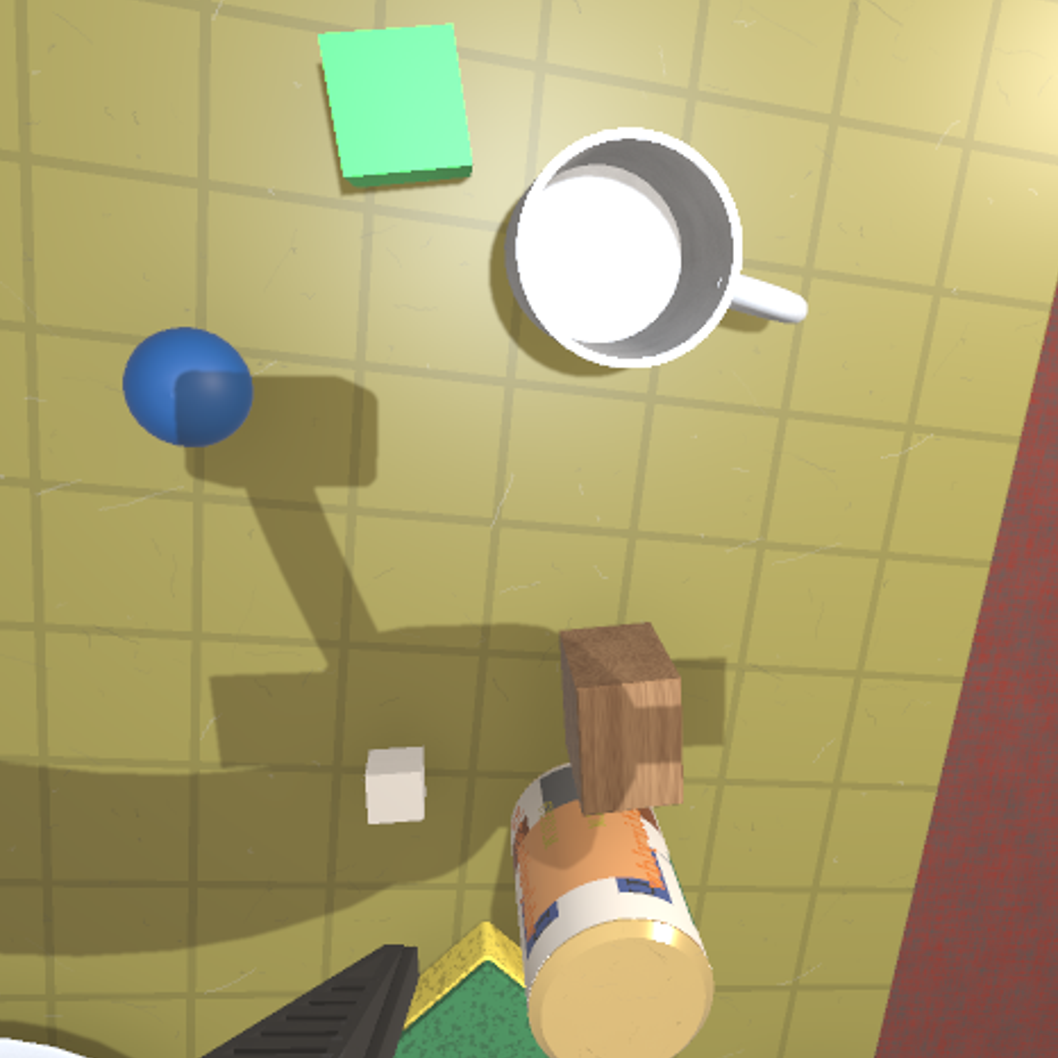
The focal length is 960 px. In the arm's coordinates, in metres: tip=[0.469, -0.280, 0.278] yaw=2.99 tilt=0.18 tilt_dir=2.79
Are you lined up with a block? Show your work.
Block: at (620, 718)
Spot straight below the gripper: (561, 499)
Gap right in the image ≈ 0.014 m
Gap up in the image ≈ -0.073 m
Image right, in the arm's axes = (cos(yaw), sin(yaw)) = (cos(2.99), sin(2.99)) = (-0.989, 0.151)
Image up, in the arm's axes = (-sin(yaw), cos(yaw)) = (-0.151, -0.989)
Move = gap right × image right + gap up × image up = 0.014 × (-0.989, 0.151) + (-0.073) × (-0.151, -0.989) = (-0.003, 0.074) m
New position = tip + move = (0.469, -0.280) + (-0.003, 0.074) = (0.466, -0.206) m
Length of the move = √((-0.003)² + 0.074²) = 0.074 m
Lined up (within 0.02 m)? 0.074 ≥ 0.02, so no
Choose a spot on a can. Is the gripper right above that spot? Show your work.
Can: at (602, 934)
Spot straight below the gripper: (561, 499)
Gap right in the image ≈ -0.002 m
Gap up in the image ≈ -0.124 m
Image right, in the arm's axes = (cos(yaw), sin(yaw)) = (cos(2.99), sin(2.99)) = (-0.989, 0.151)
Image up, in the arm's axes = (-sin(yaw), cos(yaw)) = (-0.151, -0.989)
Move = gap right × image right + gap up × image up = -0.002 × (-0.989, 0.151) + (-0.124) × (-0.151, -0.989) = (0.021, 0.122) m
New position = tip + move = (0.469, -0.280) + (0.021, 0.122) = (0.490, -0.158) m
Length of the move = √(0.021² + 0.122²) = 0.124 m
Lined up (within 0.02 m)? 0.124 ≥ 0.02, so no
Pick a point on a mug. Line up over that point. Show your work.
Mug: at (632, 250)
Spot straight below the gripper: (561, 499)
Gap right in the image ≈ 0.031 m
Gap up in the image ≈ 0.099 m
Image right, in the arm's axes = (cos(yaw), sin(yaw)) = (cos(2.99), sin(2.99)) = (-0.989, 0.151)
Image up, in the arm's axes = (-sin(yaw), cos(yaw)) = (-0.151, -0.989)
Move = gap right × image right + gap up × image up = 0.031 × (-0.989, 0.151) + 0.099 × (-0.151, -0.989) = (-0.046, -0.093) m
New position = tip + move = (0.469, -0.280) + (-0.046, -0.093) = (0.423, -0.373) m
Length of the move = √((-0.046)² + (-0.093)²) = 0.104 m
Lined up already (within 0.02 m)? 0.104 ≥ 0.02, so no
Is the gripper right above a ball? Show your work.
Ball: at (187, 387)
Spot straight below the gripper: (561, 499)
Gap right in the image ≈ -0.130 m
Gap up in the image ≈ 0.055 m
Image right, in the arm's axes = (cos(yaw), sin(yaw)) = (cos(2.99), sin(2.99)) = (-0.989, 0.151)
Image up, in the arm's axes = (-sin(yaw), cos(yaw)) = (-0.151, -0.989)
Move = gap right × image right + gap up × image up = -0.130 × (-0.989, 0.151) + 0.055 × (-0.151, -0.989) = (0.120, -0.074) m
New position = tip + move = (0.469, -0.280) + (0.120, -0.074) = (0.589, -0.354) m
Length of the move = √(0.120² + (-0.074)²) = 0.141 m
Lined up (within 0.02 m)? 0.141 ≥ 0.02, so no
